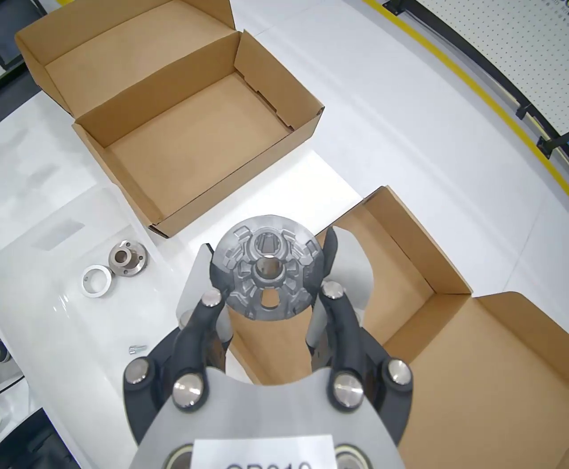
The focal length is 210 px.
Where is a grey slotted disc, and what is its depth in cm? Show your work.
Pixel: (266, 284)
Endpoints: (248, 318), (285, 218)
Size in pixels = √((285 - 248)² + (318 - 218)²) = 107 px
Actual size ≈ 5.5 cm
Distance = focal length × actual size / size in pixels = 210 × 5.5 / 107 = 10.8 cm
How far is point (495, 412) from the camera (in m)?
0.234
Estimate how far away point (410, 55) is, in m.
1.315
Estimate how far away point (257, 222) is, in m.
0.110
